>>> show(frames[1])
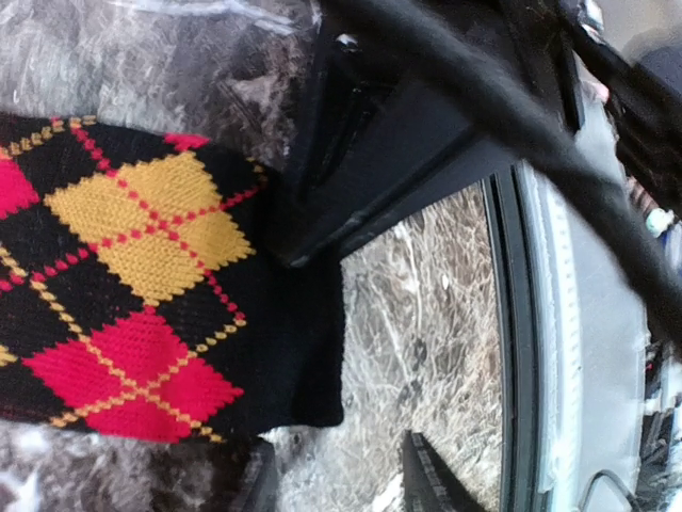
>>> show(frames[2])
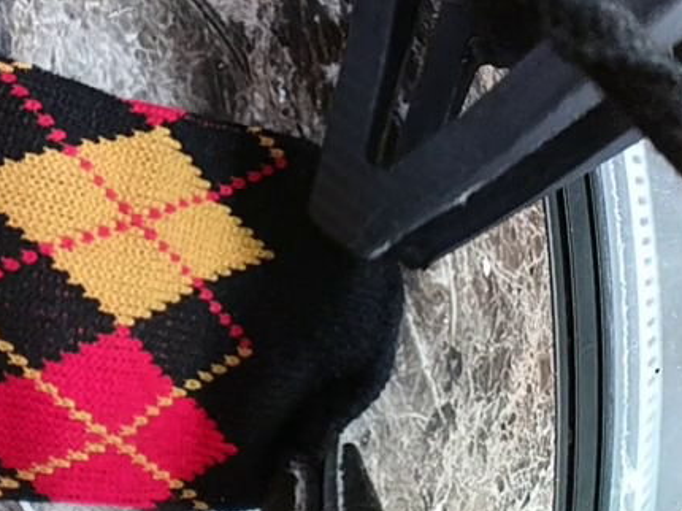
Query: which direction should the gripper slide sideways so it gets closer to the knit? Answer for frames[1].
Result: left
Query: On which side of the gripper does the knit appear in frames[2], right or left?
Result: left
